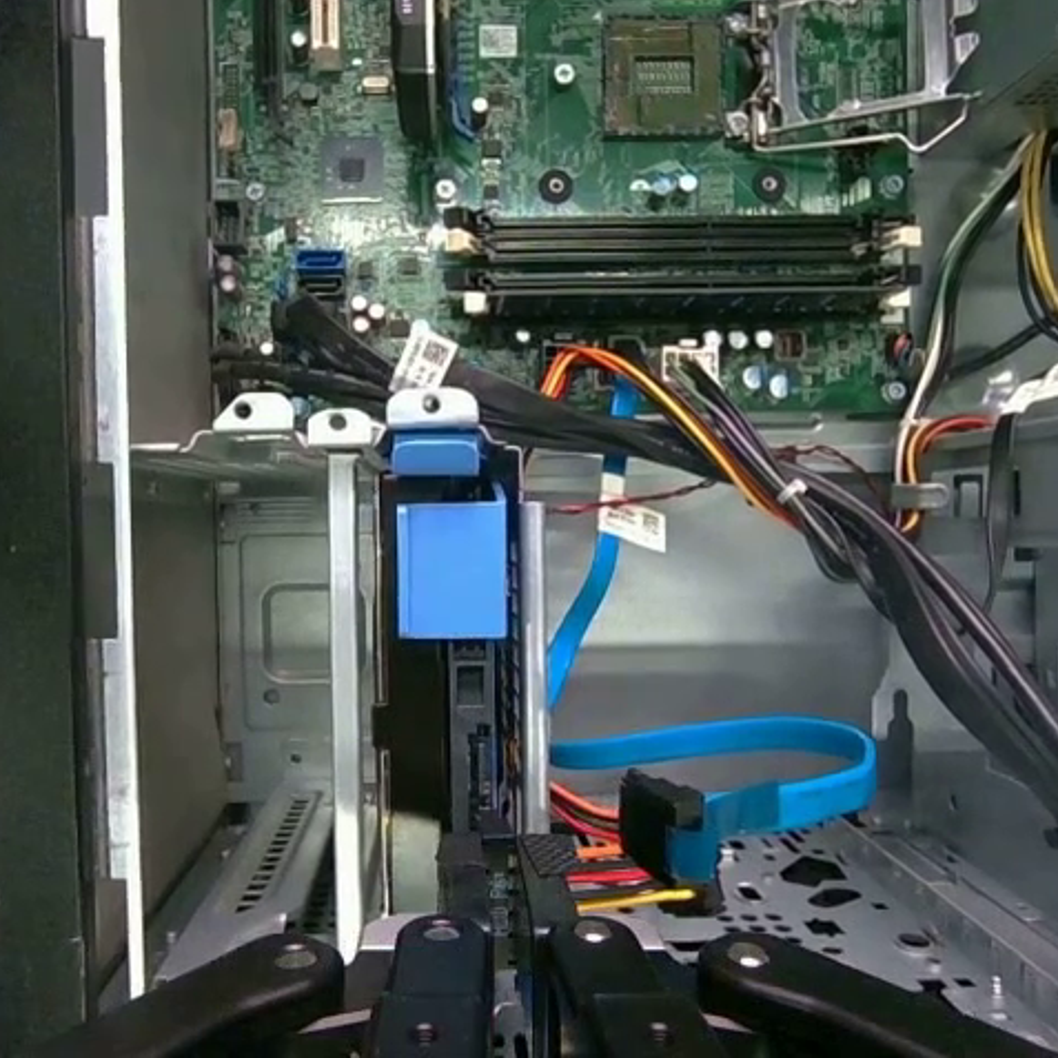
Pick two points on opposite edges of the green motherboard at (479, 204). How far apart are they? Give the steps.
True size ~ 24.3 cm
Edges: (216, 204), (908, 204)
Size in the image = 908 - 216 = 692 px
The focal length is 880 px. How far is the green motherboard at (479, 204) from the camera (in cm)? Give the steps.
Distance = focal length * true size / size in the image = 880 * 24.3 / 692 = 30.9 cm
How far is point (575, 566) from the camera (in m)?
0.329
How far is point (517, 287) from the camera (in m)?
0.296
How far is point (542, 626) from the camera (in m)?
0.183
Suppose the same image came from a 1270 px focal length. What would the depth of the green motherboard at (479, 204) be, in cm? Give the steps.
Distance = focal length * true size / size in the image = 1270 * 24.3 / 692 = 44.6 cm
